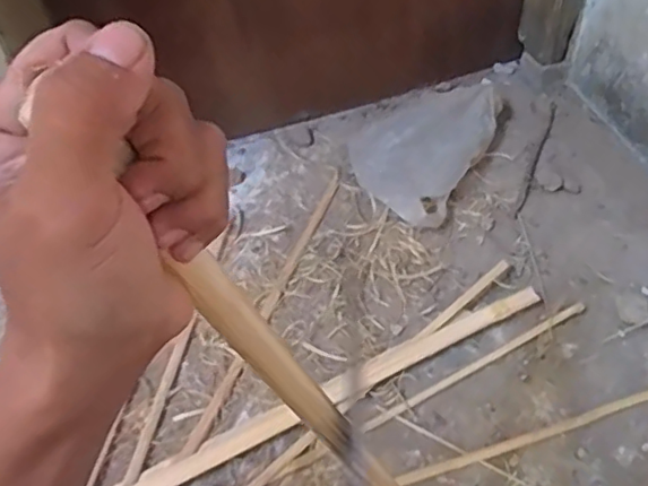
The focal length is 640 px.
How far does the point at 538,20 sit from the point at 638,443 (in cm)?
77.8

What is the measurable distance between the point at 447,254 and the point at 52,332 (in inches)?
33.06

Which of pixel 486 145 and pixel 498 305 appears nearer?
pixel 498 305

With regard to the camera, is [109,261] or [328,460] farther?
[328,460]

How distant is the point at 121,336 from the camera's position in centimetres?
21.7

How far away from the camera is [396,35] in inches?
45.59

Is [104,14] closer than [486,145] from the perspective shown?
Yes

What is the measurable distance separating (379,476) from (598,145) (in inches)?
33.86

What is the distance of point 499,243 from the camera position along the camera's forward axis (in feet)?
3.292

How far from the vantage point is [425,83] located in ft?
4.143

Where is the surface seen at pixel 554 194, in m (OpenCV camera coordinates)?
(0.403, -0.084, 1.057)

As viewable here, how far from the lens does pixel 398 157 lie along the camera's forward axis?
104.2cm

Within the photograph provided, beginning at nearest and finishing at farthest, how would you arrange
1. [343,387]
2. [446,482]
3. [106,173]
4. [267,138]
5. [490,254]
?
1. [106,173]
2. [446,482]
3. [343,387]
4. [490,254]
5. [267,138]

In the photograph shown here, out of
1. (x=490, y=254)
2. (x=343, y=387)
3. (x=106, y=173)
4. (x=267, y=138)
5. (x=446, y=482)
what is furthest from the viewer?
(x=267, y=138)

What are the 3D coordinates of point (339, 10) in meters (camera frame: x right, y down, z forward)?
(0.030, -0.397, 1.074)

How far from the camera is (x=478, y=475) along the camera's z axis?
0.794 m

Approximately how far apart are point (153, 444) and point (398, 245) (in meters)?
0.439

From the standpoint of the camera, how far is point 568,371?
2.828ft

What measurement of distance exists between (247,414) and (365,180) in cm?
40.4

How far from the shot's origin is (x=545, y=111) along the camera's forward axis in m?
1.176

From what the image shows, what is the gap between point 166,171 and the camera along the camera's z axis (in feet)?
0.706

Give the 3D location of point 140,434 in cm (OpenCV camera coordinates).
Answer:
(-22.6, 24.3, 87.7)
